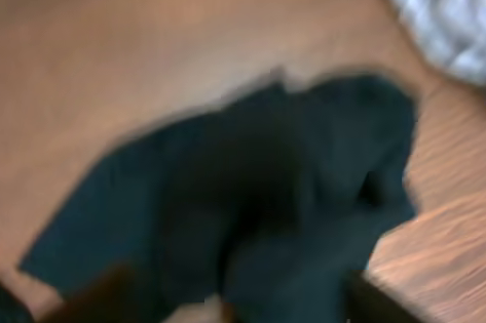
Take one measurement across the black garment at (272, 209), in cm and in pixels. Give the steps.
True span: about 36.5 cm
Endpoints: (62, 209), (412, 209)
Span in pixels = 412 - 62 = 350 px
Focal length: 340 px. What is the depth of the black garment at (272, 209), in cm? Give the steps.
Depth = focal length * true span / span in pixels = 340 * 36.5 / 350 = 35.5 cm
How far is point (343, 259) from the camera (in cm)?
34.3
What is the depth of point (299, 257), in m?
0.334
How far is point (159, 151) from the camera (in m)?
0.350
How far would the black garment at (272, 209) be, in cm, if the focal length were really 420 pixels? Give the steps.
Depth = focal length * true span / span in pixels = 420 * 36.5 / 350 = 43.8 cm
